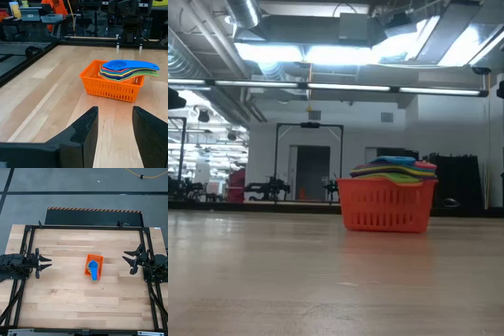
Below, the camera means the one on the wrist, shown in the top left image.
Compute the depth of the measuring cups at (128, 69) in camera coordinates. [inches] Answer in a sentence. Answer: From the look of it, the measuring cups at (128, 69) are 13.8 in from the camera.
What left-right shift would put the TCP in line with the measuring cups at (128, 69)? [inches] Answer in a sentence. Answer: The TCP must translate sideways to align with the measuring cups at (128, 69), by 2.1 in to the right.
